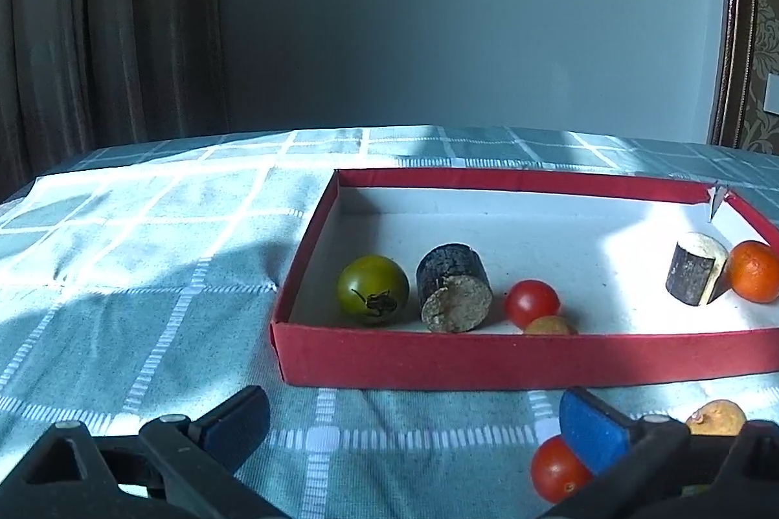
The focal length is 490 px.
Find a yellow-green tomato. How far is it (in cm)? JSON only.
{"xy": [372, 288], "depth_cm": 22.2}
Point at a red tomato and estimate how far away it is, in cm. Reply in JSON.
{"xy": [531, 300], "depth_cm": 22.3}
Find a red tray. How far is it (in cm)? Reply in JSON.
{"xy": [599, 236], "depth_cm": 32.5}
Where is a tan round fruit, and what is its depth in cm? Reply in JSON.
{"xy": [721, 417], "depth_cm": 15.1}
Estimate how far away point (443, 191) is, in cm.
34.7
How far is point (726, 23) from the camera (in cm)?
75.5
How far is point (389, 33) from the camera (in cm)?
103.0
